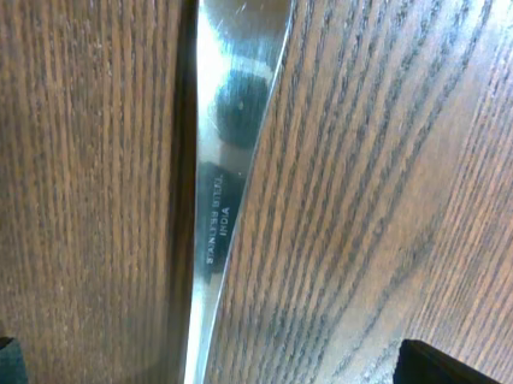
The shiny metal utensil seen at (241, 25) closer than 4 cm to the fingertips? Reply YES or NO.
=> NO
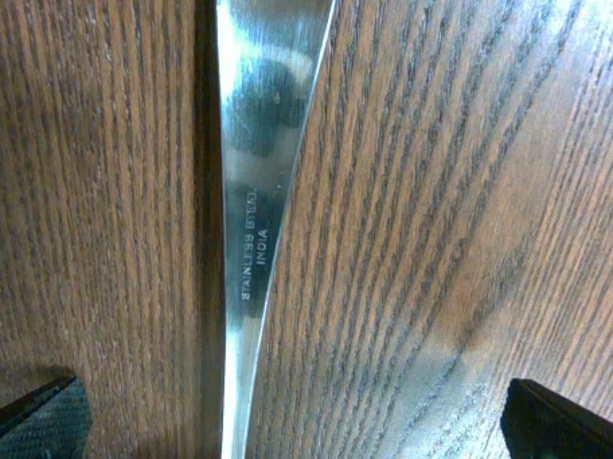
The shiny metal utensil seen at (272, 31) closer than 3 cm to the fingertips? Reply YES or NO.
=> NO
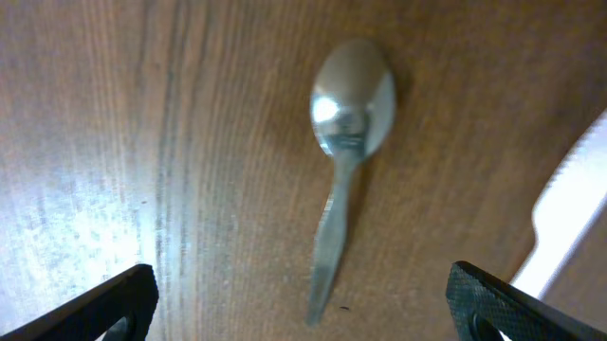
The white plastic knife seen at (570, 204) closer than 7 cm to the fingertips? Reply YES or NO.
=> NO
